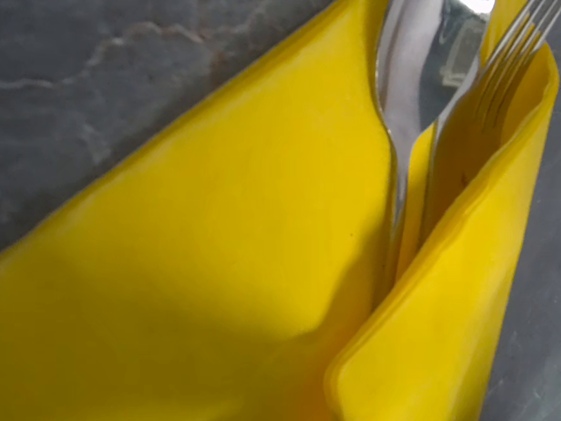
range to the spot at (66, 75): 2.7 inches
spatial distance the spot at (340, 128) to the spot at (79, 218): 2.1 inches
the spot at (413, 33) depth from viewpoint: 3.6 inches
dist the spot at (301, 236) to the spot at (66, 75): 2.0 inches
distance between the spot at (148, 224) and the spot at (366, 285): 2.2 inches
the spot at (366, 285) z-depth: 4.2 inches
camera-to-spot at (340, 128) distance: 3.7 inches
camera depth of the spot at (79, 218): 2.8 inches
